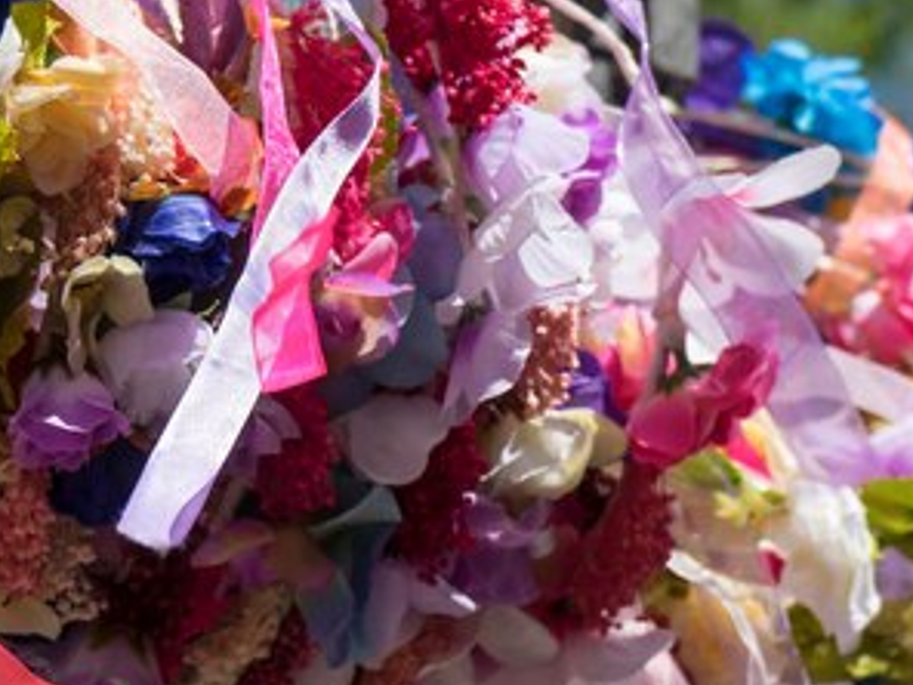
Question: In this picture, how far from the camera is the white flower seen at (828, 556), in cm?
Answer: 105.7 cm

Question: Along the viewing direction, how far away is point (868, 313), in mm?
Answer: 1174 mm

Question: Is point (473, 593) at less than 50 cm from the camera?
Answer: No

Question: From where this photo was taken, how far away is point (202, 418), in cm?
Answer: 84.6 cm

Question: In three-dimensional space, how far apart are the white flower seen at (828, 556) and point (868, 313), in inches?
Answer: 5.4 in

